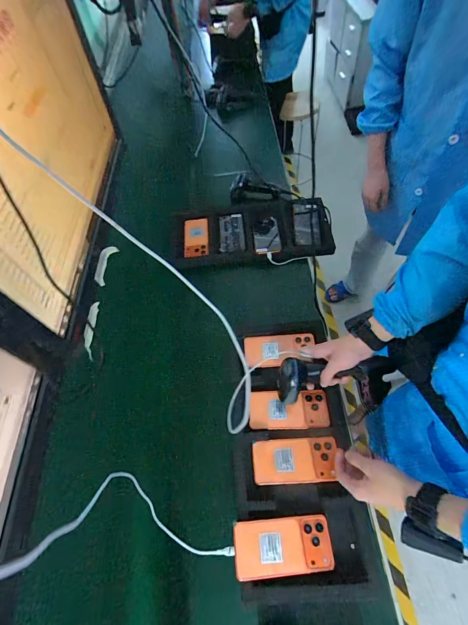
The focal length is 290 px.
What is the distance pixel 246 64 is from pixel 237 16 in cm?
14.6

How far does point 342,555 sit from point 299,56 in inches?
65.99

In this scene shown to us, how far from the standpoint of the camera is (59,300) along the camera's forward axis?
10.46 inches

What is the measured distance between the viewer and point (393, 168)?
78.3 cm

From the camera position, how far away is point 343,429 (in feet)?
1.887

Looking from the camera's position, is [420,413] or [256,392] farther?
[256,392]

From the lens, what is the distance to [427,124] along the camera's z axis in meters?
0.695

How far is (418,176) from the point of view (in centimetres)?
77.1

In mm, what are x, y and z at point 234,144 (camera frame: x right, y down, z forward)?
(3, -856, 1498)

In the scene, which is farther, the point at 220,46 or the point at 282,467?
the point at 220,46

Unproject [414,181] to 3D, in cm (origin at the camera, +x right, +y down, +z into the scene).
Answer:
(48.1, -35.0, 78.4)

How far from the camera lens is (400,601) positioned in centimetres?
99.2

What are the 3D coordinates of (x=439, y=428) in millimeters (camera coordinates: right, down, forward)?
(310, 174, 442)

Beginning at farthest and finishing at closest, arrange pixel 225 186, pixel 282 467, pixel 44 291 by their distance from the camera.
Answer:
pixel 225 186 > pixel 282 467 > pixel 44 291

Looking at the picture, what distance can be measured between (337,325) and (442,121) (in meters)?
0.979

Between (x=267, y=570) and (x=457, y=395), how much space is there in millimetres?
398

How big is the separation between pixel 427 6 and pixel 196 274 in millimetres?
737

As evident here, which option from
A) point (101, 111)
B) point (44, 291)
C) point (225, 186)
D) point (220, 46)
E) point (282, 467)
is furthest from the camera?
point (220, 46)

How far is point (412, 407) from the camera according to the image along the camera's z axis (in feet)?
1.607

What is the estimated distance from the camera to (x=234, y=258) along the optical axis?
87.4 cm

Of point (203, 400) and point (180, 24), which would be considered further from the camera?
point (180, 24)

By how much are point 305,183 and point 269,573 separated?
6.134ft

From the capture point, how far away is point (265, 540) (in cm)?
48.7
